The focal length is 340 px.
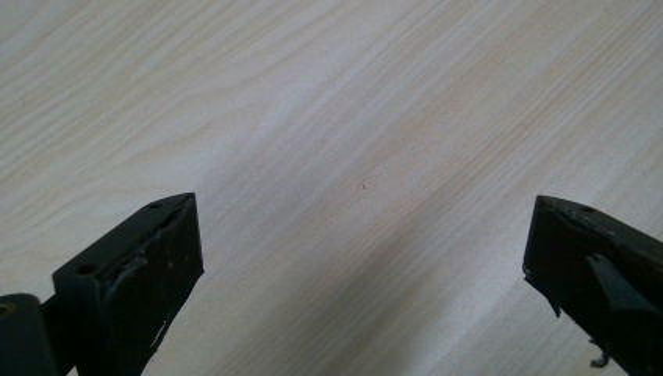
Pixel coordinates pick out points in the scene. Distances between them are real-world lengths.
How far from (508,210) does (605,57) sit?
3.76 inches

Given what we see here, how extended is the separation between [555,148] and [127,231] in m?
0.169

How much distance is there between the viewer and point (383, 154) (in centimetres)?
15.4

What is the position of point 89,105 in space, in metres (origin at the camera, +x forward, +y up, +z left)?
(0.163, 0.040, 0.117)

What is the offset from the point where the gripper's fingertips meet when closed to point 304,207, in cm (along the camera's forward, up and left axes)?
(3.5, -0.1, 2.2)

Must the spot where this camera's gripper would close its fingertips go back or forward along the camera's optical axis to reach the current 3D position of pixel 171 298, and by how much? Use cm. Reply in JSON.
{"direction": "back", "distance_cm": 3.3}

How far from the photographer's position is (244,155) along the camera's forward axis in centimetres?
15.5

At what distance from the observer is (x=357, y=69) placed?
165 millimetres

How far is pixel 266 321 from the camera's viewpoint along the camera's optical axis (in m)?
0.137

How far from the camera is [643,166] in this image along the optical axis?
15.0 cm

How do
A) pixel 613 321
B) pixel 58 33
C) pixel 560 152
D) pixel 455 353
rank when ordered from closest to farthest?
pixel 613 321
pixel 455 353
pixel 560 152
pixel 58 33

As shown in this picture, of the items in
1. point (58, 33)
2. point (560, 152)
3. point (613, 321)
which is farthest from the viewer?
point (58, 33)

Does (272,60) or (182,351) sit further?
(272,60)

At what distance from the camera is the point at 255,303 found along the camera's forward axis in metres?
0.139

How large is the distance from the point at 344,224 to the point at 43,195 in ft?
0.450

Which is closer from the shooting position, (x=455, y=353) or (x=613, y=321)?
(x=613, y=321)

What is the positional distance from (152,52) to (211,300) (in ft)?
0.411

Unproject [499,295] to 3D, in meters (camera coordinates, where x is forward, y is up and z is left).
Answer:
(0.138, -0.044, -0.068)

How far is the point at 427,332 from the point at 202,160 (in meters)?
0.122

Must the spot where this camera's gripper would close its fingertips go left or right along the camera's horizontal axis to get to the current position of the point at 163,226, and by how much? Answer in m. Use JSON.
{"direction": "left", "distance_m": 0.048}

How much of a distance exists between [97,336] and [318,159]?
0.108 metres

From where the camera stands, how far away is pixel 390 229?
0.145m

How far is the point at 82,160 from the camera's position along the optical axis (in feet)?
0.513

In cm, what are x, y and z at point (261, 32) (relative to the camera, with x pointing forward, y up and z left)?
(17.2, 7.9, 3.6)

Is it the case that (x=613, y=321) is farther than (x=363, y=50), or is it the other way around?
(x=363, y=50)

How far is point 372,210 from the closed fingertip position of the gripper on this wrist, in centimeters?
3.5

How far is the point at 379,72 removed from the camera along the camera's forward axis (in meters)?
0.165
